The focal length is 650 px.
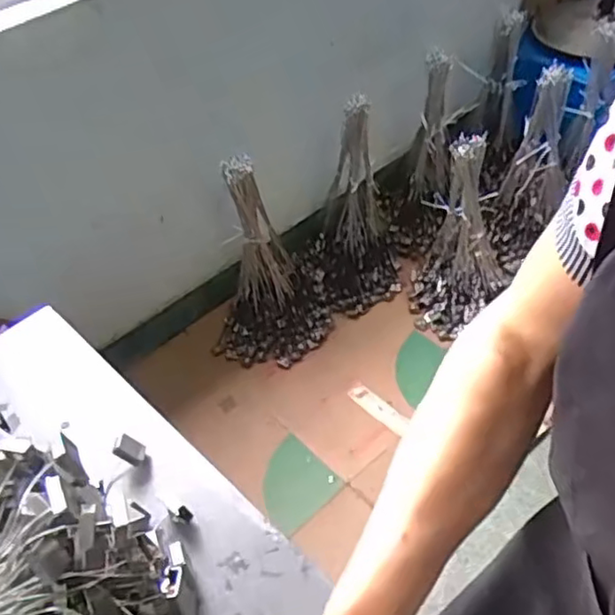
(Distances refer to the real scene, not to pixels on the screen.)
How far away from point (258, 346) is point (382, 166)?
2.324ft

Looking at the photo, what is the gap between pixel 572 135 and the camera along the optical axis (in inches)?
68.87

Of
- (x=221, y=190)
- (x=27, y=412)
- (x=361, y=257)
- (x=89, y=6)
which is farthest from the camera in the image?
(x=361, y=257)

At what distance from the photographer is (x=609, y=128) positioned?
31.8cm

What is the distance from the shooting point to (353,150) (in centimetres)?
160.9

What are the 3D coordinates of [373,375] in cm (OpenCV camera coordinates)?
(17.3, 17.8, 170.2)

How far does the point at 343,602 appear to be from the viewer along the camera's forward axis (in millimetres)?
407

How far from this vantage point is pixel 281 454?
1.471 m

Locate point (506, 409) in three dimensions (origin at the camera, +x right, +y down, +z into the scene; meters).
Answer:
(0.128, 0.066, 0.415)

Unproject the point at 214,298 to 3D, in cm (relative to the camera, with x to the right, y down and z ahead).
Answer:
(-26.4, -2.7, 184.9)

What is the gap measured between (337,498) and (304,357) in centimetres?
42.9

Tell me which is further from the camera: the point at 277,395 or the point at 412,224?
the point at 412,224

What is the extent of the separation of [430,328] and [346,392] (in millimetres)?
297

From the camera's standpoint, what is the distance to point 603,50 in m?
1.715

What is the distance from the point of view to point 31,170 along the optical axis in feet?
4.384

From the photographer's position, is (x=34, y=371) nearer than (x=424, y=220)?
Yes

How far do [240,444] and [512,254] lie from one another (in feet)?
3.067

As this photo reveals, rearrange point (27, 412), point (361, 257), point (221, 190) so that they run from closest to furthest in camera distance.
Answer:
point (27, 412), point (221, 190), point (361, 257)

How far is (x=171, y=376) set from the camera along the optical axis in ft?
6.116

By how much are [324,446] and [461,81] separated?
989mm

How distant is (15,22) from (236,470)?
1.076 m

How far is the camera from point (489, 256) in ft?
5.683

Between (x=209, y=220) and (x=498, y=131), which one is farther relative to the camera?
(x=498, y=131)
